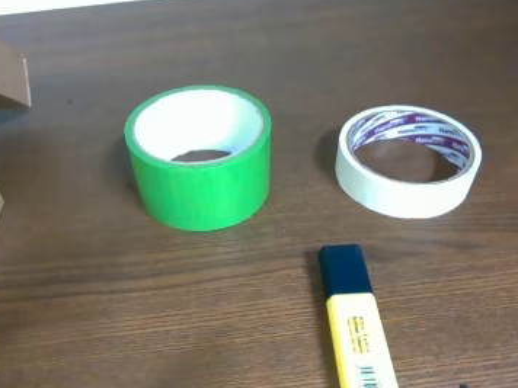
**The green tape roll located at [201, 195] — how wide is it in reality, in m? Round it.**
about 0.08 metres

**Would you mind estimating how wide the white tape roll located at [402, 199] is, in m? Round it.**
about 0.09 metres

